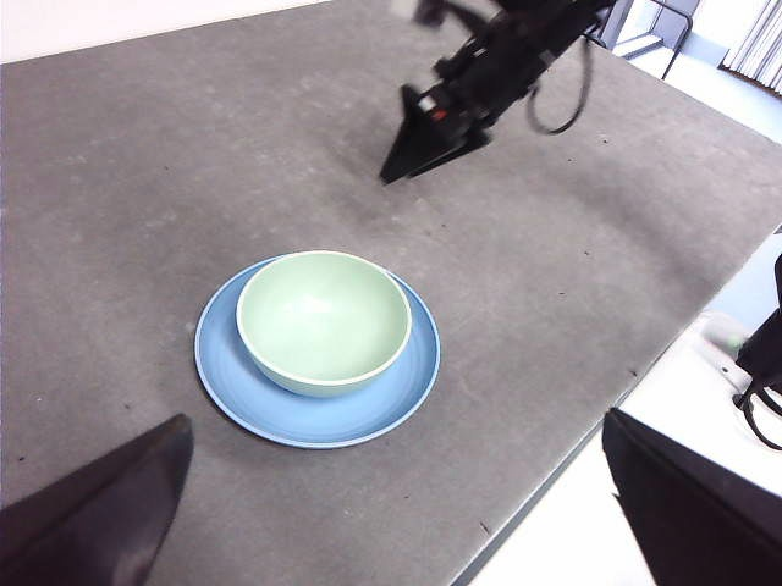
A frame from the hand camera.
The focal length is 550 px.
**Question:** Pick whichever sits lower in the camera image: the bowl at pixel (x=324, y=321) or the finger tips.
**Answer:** the finger tips

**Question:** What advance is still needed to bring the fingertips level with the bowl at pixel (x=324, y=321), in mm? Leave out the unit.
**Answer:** 358

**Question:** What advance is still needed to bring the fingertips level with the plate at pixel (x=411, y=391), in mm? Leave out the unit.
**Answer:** 294

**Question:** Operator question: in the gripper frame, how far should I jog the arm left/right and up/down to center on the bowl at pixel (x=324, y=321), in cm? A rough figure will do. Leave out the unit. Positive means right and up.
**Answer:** (-7, -13)

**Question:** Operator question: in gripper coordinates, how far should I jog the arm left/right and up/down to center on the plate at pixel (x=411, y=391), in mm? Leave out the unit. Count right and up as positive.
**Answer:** (8, -164)

